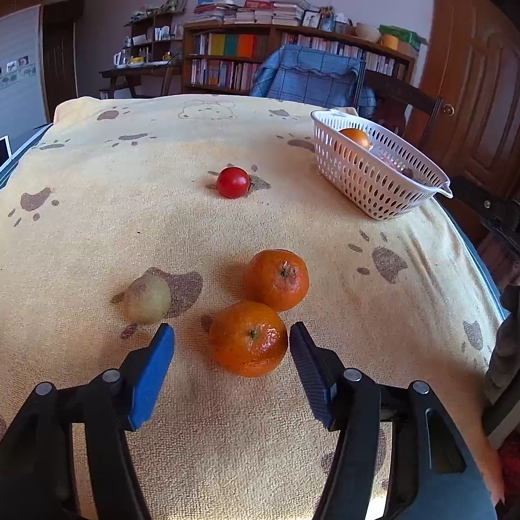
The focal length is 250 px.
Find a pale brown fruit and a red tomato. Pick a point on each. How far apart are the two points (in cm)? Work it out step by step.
Pale brown fruit: at (147, 298), depth ≈ 12.7 cm
Red tomato: at (233, 182), depth ≈ 21.1 cm
Gap in the image plane ≈ 10.2 cm
Depth gap = 21.1 − 12.7 = 8.4 cm
Straight-line distance = √(gap in the image plane² + depth gap²) = √(10.2² + 8.4²) = 13.2 cm
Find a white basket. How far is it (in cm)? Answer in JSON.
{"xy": [374, 180], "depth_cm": 19.1}
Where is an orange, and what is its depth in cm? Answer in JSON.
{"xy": [248, 340], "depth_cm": 10.9}
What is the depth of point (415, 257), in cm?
20.6
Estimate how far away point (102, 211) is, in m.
0.197
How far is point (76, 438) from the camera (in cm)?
8.5
